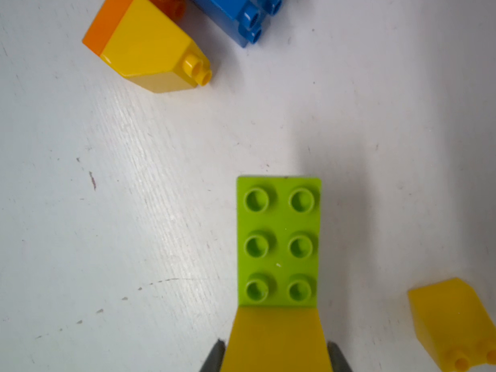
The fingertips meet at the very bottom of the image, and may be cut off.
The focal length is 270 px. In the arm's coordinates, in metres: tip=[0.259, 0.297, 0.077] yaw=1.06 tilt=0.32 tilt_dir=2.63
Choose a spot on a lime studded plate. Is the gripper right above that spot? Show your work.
Lime studded plate: at (279, 242)
Spot straight below the gripper: (272, 358)
Offset right in the image ≈ 0.003 m
Offset up in the image ≈ 0.036 m
Image right, in the arm's axes = (cos(yaw), sin(yaw)) = (cos(1.06), sin(1.06)) = (0.489, 0.872)
Image up, in the arm's axes = (-sin(yaw), cos(yaw)) = (-0.872, 0.489)
Move = offset right × image right + offset up × image up = 0.003 × (0.489, 0.872) + 0.036 × (-0.872, 0.489) = (-0.030, 0.020) m
Target = tip + move = (0.259, 0.297) + (-0.030, 0.020) = (0.229, 0.317) m
Length of the move = √((-0.030)² + 0.020²) = 0.036 m
Lined up (within 0.02 m)? 0.036 ≥ 0.02, so no
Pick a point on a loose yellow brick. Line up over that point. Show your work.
Loose yellow brick: at (454, 323)
Spot straight below the gripper: (272, 358)
Offset right in the image ≈ 0.098 m
Offset up in the image ≈ -0.015 m (measured in the arm's xy plane; from this camera angle, the point appears above the landing spot)
Image right, in the arm's axes = (cos(yaw), sin(yaw)) = (cos(1.06), sin(1.06)) = (0.489, 0.872)
Image up, in the arm's axes = (-sin(yaw), cos(yaw)) = (-0.872, 0.489)
Move = offset right × image right + offset up × image up = 0.098 × (0.489, 0.872) + (-0.015) × (-0.872, 0.489) = (0.061, 0.078) m
Target = tip + move = (0.259, 0.297) + (0.061, 0.078) = (0.320, 0.375) m
Length of the move = √(0.061² + 0.078²) = 0.099 m
Lined up before the move (within 0.02 m)? 0.099 ≥ 0.02, so no
